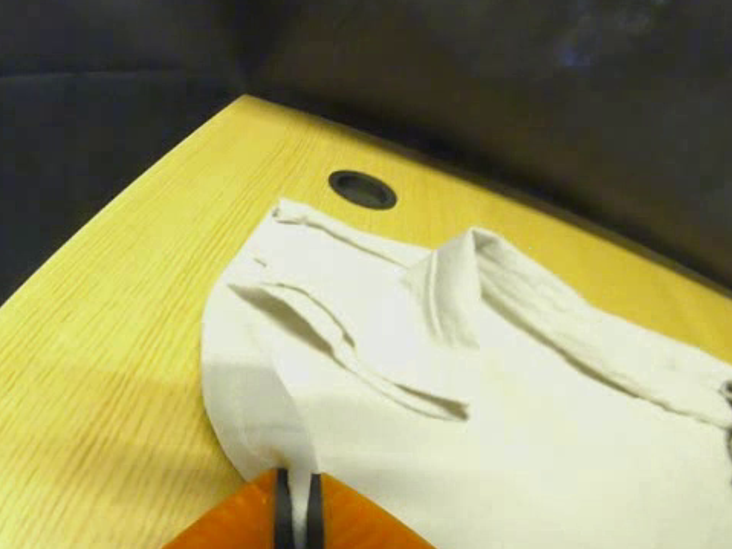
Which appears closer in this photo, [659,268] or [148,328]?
[148,328]

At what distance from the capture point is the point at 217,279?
21.6 centimetres

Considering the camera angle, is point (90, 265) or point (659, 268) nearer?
point (90, 265)

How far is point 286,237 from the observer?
0.838 feet

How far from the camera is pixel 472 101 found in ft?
1.299

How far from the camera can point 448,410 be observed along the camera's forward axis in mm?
195

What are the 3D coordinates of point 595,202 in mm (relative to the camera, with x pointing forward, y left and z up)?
(452, -233, 81)

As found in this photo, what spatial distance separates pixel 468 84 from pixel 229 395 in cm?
35.0

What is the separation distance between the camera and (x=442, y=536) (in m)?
0.145

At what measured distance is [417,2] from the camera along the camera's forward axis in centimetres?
33.4

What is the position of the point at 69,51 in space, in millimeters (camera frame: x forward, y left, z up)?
(290, 224, 199)

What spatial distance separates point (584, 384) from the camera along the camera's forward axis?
0.245 m

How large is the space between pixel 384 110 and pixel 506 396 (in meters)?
0.307

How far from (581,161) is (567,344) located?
249mm

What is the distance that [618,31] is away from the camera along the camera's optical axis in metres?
0.320

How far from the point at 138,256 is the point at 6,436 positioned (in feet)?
0.381

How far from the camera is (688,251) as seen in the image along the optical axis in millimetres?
473

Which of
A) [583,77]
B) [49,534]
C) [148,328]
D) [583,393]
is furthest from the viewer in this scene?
[583,77]

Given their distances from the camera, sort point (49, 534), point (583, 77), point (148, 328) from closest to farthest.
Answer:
point (49, 534), point (148, 328), point (583, 77)

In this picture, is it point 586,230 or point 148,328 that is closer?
point 148,328

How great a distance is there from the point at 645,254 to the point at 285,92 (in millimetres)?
418

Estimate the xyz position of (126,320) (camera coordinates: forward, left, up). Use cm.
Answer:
(17.9, 9.6, -2.1)
